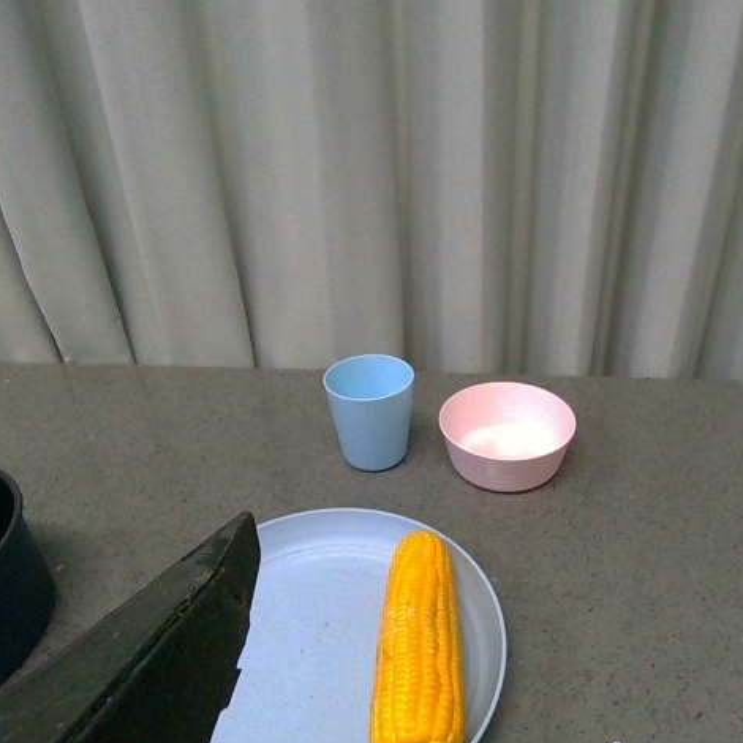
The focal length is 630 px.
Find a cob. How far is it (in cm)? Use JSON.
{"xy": [418, 702], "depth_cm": 30.9}
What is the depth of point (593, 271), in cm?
65.2
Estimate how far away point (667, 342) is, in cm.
69.0
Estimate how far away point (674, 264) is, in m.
0.65
